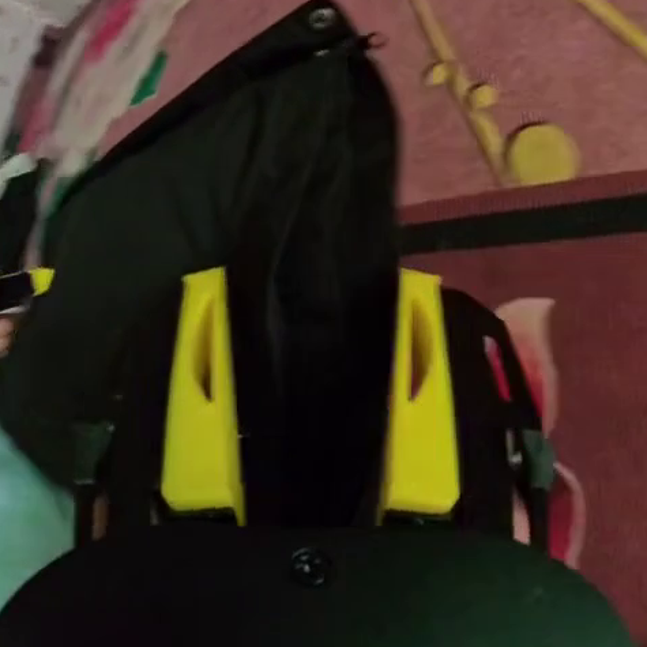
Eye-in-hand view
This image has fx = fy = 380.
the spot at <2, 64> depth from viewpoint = 1.145 m
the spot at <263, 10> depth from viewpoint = 0.313 m
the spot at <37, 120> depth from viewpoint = 1.139 m
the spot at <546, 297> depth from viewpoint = 0.153 m
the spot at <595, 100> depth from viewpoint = 0.139 m
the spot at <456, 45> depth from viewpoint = 0.186 m
